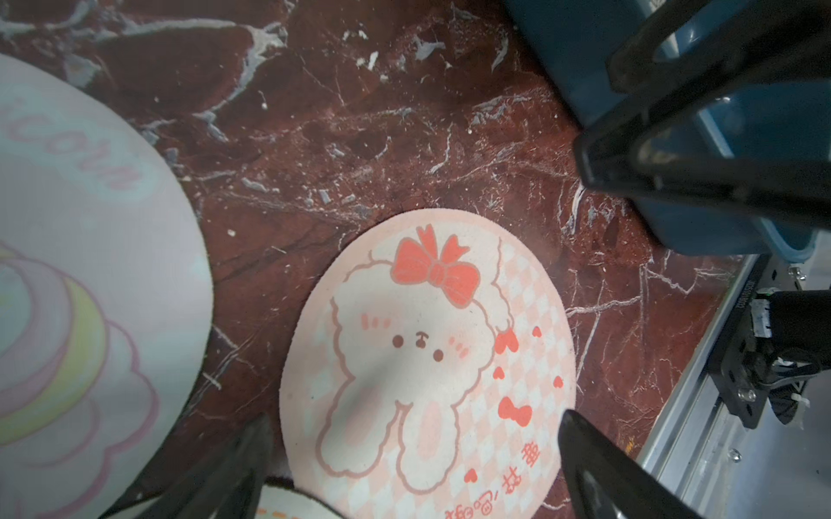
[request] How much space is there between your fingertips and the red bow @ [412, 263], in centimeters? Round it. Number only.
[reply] 8
